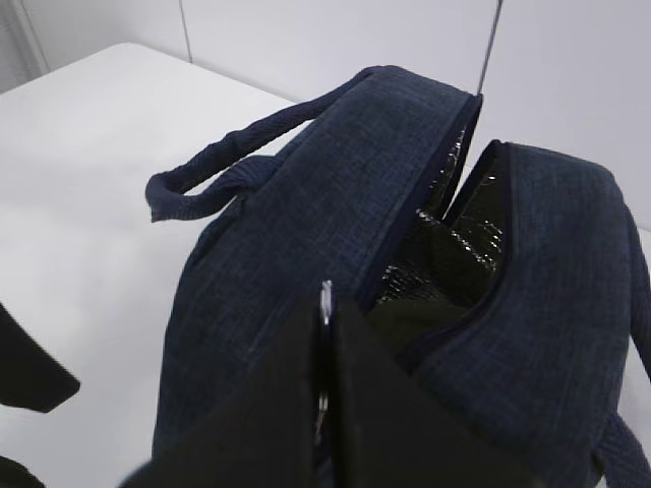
Tell me the distance from the camera to pixel <142, 410>.
1) 251.3 centimetres 2) 33.5 centimetres 3) 128.4 centimetres 4) 65.6 centimetres
Answer: 2) 33.5 centimetres
Next, the distance between pixel <60, 165> and pixel <292, 175>.
1) 40.8 centimetres 2) 11.1 centimetres 3) 21.3 centimetres
Answer: 1) 40.8 centimetres
What's the camera's distance to pixel <320, 28>?
1) 33.5 centimetres 2) 53.8 centimetres
Answer: 2) 53.8 centimetres
Measure pixel <599, 77> to pixel <340, 382>, straight line.
1) 94.8 centimetres 2) 41.3 centimetres 3) 62.6 centimetres
Answer: 2) 41.3 centimetres
How far back from the lens is pixel <60, 165>?
1) 26.7 centimetres 2) 52.1 centimetres
Answer: 2) 52.1 centimetres
